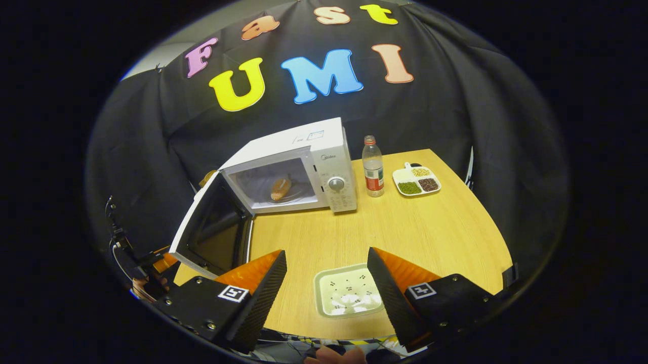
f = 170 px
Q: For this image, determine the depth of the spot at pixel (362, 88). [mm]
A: 649 mm.
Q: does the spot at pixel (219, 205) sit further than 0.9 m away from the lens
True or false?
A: False.
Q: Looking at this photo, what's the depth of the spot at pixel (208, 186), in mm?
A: 381 mm.
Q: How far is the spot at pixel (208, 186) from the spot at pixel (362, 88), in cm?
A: 80.5 cm.
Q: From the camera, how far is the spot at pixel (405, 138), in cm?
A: 77.0 cm.
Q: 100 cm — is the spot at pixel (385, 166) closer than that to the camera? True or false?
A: True.
